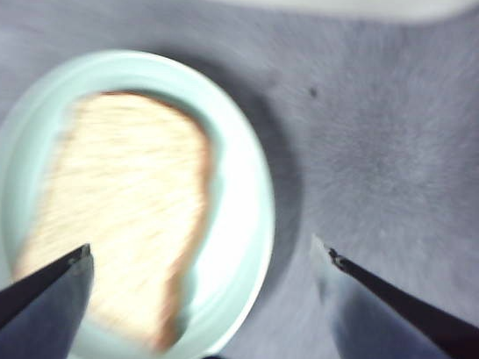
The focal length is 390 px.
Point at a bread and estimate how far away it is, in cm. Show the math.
Position in the image: (125, 192)
Endpoints: (91, 317), (165, 105)
Span in the image = sqrt((165 - 91)^2 + (317 - 105)^2) = 225 px
Actual span ≈ 13.6 cm
Depth = focal length * actual span / span in the image = 390 * 13.6 / 225 = 23.6 cm
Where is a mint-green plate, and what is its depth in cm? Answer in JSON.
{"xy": [225, 279], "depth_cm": 22.4}
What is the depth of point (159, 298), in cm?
22.3
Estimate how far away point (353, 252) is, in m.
0.21
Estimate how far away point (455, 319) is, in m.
0.09
